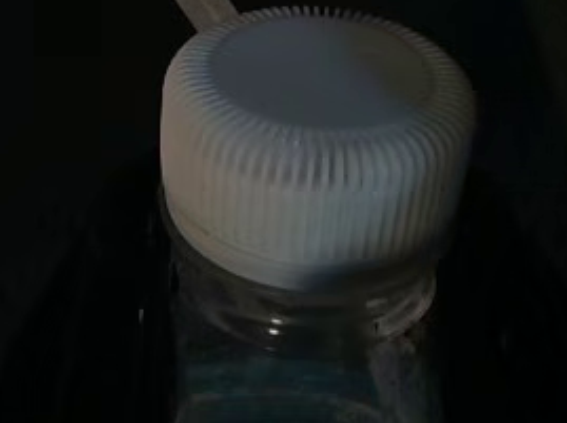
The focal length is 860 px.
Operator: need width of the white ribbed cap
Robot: 26 mm
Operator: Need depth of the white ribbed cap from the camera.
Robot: 70 mm
